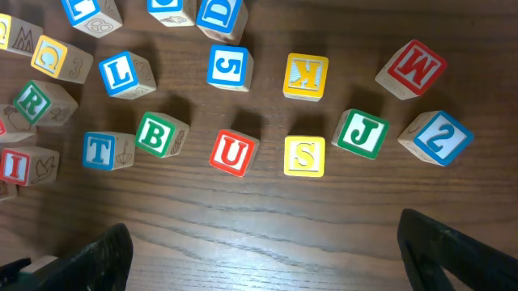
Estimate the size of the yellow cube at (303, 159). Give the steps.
Physical size ≈ 3.1 cm
Opposite edges: (303, 176), (305, 136)
Size in the image = √((305 - 303)² + (176 - 136)²) = 40 px
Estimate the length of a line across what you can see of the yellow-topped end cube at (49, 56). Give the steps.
Physical size ≈ 2.9 cm
Opposite edges: (43, 71), (56, 40)
Size in the image = √((56 - 43)² + (71 - 40)²) = 34 px
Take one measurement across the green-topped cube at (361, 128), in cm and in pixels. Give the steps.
Physical size ≈ 3.0 cm
Opposite edges: (353, 152), (368, 113)
Size in the image = √((368 - 353)² + (152 - 113)²) = 42 px
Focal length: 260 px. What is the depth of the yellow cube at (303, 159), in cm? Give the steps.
Depth = focal length · physical size / size in the image = 260 · 3.1 / 40 = 20.1 cm
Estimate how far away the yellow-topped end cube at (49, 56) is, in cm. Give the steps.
Depth = focal length · physical size / size in the image = 260 · 2.9 / 34 = 22.2 cm
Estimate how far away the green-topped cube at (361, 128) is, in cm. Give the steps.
Depth = focal length · physical size / size in the image = 260 · 3.0 / 42 = 18.6 cm
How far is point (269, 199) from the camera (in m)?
0.235
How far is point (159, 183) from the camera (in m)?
0.250
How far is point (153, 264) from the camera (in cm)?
25.6
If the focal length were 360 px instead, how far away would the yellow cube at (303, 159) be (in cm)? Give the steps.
Depth = focal length · physical size / size in the image = 360 · 3.1 / 40 = 27.9 cm
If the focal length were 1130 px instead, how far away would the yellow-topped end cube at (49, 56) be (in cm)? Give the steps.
Depth = focal length · physical size / size in the image = 1130 · 2.9 / 34 = 96.4 cm
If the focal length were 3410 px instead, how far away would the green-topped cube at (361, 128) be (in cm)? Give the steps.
Depth = focal length · physical size / size in the image = 3410 · 3.0 / 42 = 243.6 cm
